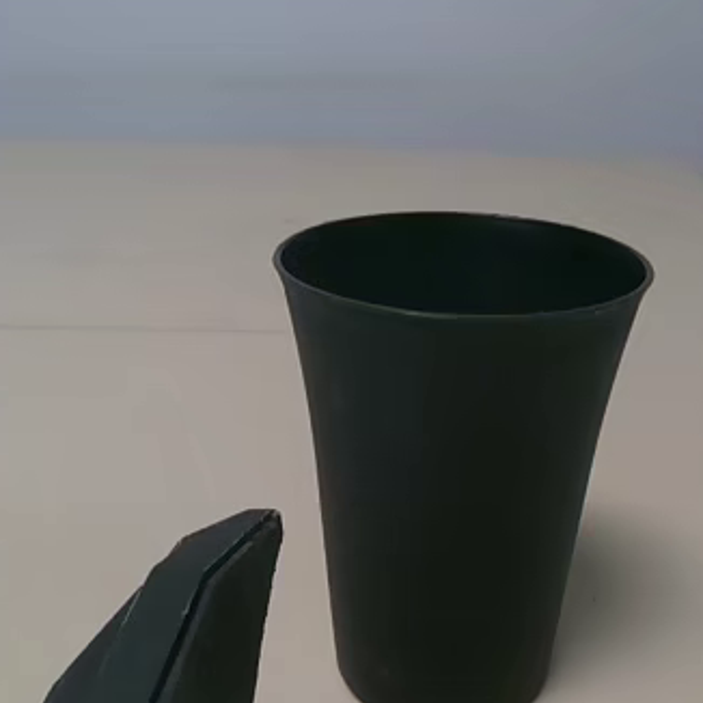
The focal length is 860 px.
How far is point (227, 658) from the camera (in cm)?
10.2
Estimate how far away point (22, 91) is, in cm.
100.2
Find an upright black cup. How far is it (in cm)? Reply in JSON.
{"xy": [462, 469], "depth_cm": 18.2}
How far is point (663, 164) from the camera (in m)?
1.022
